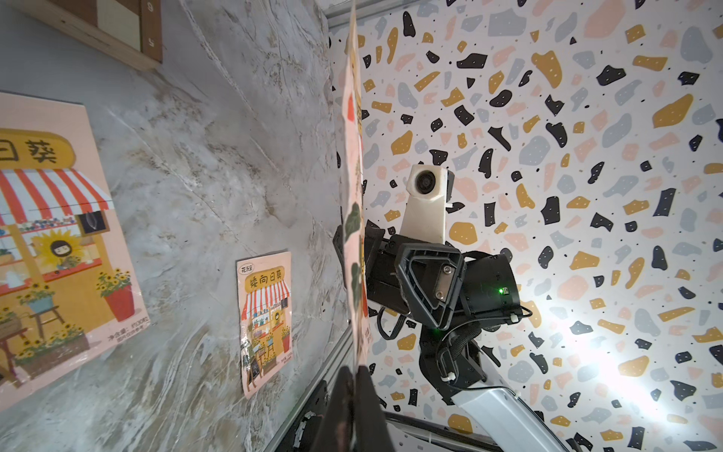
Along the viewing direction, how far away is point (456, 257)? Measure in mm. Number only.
208
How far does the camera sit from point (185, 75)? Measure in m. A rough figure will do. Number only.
0.26
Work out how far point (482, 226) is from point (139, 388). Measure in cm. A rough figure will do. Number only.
64
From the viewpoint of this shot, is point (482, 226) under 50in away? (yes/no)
yes
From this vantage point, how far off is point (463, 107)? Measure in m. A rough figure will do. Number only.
0.58
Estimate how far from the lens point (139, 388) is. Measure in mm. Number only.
221
